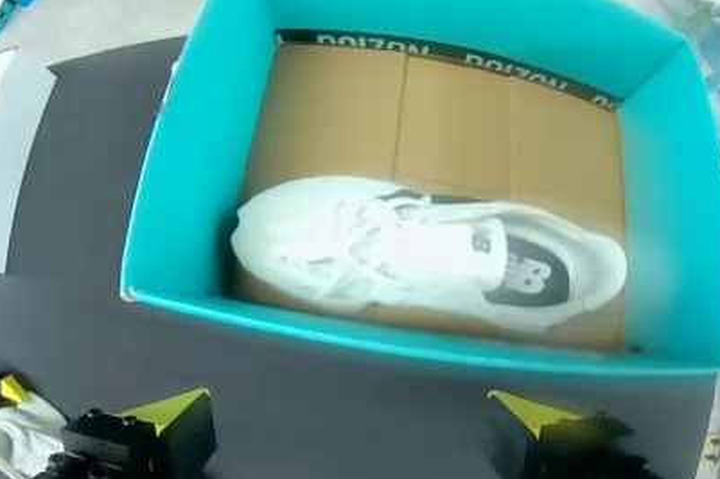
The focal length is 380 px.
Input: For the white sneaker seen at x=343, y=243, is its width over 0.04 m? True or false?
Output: True.
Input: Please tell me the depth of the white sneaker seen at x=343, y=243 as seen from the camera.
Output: 0.241 m.
